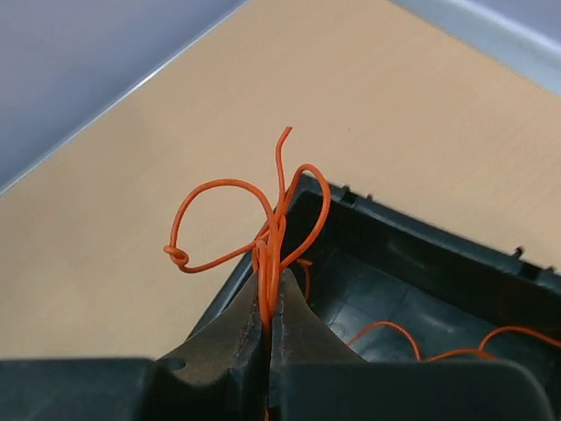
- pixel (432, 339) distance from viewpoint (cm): 25.2
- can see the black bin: 1
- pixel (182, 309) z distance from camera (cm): 31.9
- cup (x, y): no cup in this image
